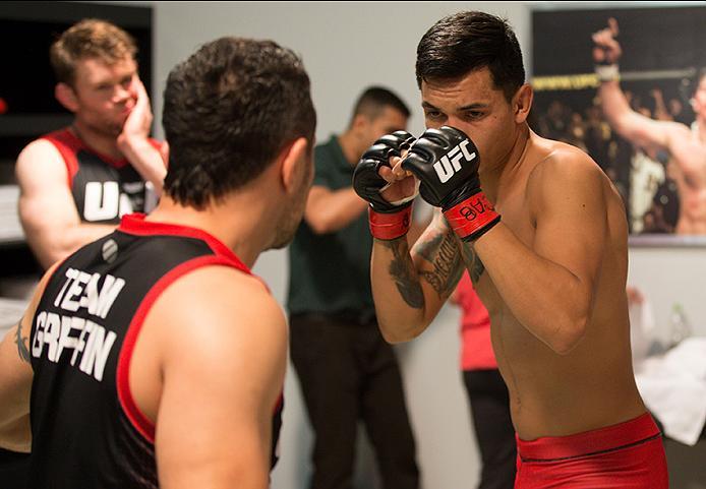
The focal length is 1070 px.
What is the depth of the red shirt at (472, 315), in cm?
347.1
